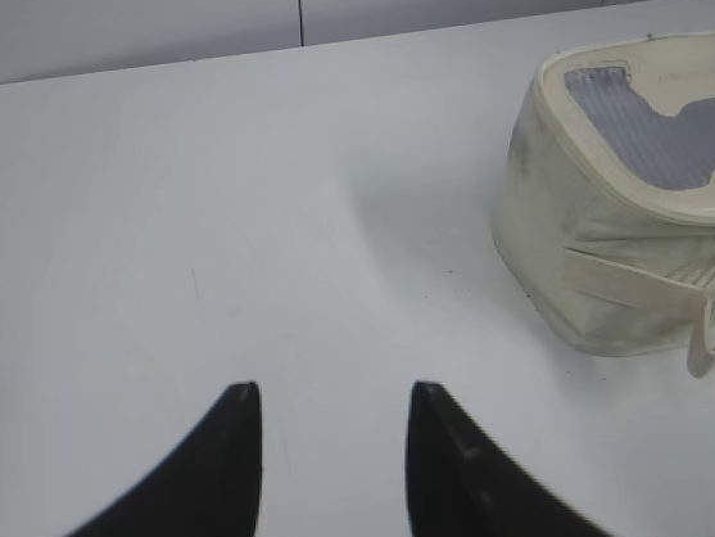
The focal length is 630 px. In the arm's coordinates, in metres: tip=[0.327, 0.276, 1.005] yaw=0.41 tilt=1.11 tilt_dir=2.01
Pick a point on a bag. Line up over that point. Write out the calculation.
Bag: pixel (607, 216)
Spot straight below the gripper: below the picture
Offset right in the picture ≈ 0.147 m
Offset up in the picture ≈ 0.198 m
Picture right, in the arm's axes = (cos(yaw), sin(yaw)) = (cos(0.41), sin(0.41)) = (0.917, 0.399)
Picture up, in the arm's axes = (-sin(yaw), cos(yaw)) = (-0.399, 0.917)
Move = offset right × picture right + offset up × picture up = 0.147 × (0.917, 0.399) + 0.198 × (-0.399, 0.917) = (0.056, 0.240) m
New position = tip + move = (0.327, 0.276) + (0.056, 0.240) = (0.383, 0.516) m
Length of the move = √(0.056² + 0.240²) = 0.246 m
Lined up already (within 0.02 m)? 0.246 ≥ 0.02, so no
